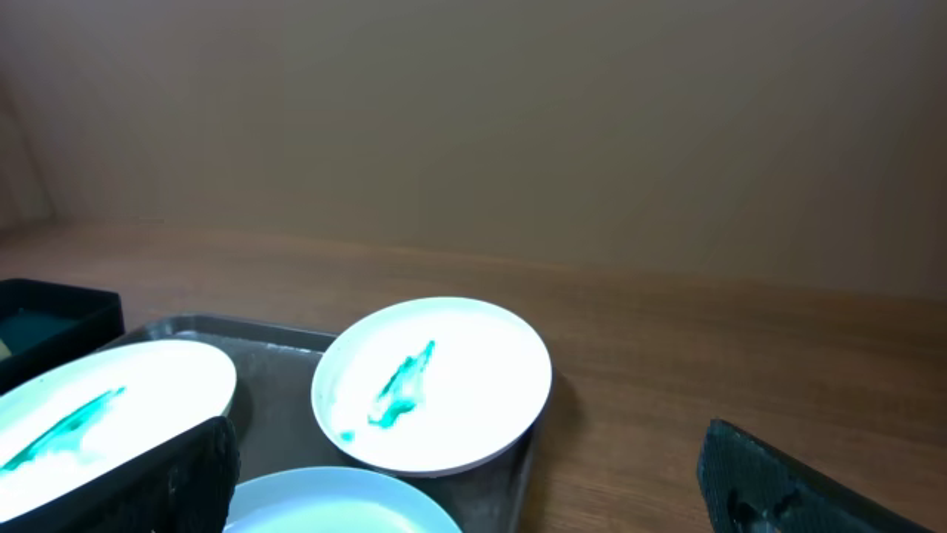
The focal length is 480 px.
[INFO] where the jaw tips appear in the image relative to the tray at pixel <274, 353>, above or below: below
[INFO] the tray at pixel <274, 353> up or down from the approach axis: down
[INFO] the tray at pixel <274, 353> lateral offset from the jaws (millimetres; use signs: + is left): 184
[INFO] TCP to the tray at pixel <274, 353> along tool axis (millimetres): 300
